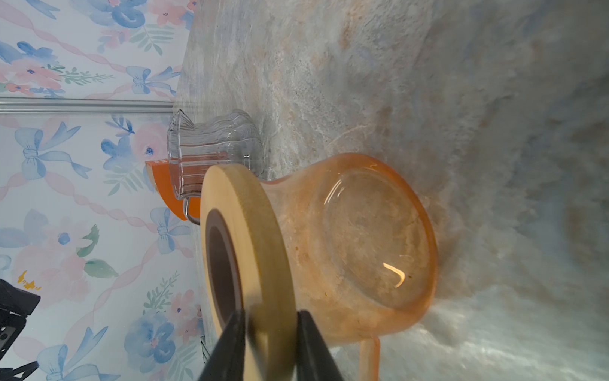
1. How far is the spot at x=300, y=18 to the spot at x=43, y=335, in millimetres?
890mm
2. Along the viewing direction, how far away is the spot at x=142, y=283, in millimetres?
711mm
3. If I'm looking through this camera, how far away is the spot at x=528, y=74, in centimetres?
10.6cm
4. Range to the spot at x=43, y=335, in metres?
0.564m
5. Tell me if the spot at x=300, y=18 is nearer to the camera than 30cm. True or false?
True
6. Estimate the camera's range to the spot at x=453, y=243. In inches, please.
5.4in
